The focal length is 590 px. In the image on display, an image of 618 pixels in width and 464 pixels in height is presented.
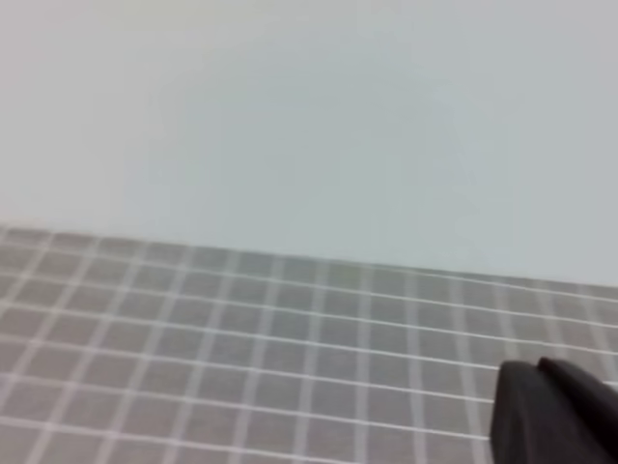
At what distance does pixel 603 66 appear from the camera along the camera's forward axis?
480mm

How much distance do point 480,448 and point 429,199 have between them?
0.24 m

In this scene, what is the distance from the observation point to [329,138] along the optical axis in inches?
21.32

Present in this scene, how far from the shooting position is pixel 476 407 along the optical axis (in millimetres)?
496

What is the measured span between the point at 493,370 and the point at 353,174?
0.22 m

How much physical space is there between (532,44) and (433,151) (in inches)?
4.76

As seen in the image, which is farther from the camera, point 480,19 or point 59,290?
point 59,290

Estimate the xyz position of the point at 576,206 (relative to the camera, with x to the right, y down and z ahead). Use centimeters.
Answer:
(27.4, -4.2, 58.5)

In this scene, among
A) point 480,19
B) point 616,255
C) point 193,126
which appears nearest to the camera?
point 480,19

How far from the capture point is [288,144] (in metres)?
0.55

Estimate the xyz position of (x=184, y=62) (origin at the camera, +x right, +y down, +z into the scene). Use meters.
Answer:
(-0.096, -0.158, 0.498)

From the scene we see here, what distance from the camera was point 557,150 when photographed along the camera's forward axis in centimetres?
54.1

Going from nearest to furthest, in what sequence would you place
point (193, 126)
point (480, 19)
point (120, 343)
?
point (480, 19)
point (120, 343)
point (193, 126)

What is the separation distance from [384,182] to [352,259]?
0.10 m

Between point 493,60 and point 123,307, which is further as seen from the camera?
point 123,307

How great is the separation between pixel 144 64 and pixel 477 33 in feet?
0.90

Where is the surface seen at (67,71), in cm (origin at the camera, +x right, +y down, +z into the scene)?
(-19.9, -15.3, 50.9)

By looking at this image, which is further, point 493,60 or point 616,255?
point 616,255

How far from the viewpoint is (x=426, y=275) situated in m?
0.61

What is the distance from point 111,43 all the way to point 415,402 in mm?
390

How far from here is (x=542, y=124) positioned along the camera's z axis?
1.712 ft

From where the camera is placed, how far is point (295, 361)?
1.665 feet

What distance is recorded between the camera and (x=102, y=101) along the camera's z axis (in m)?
0.53
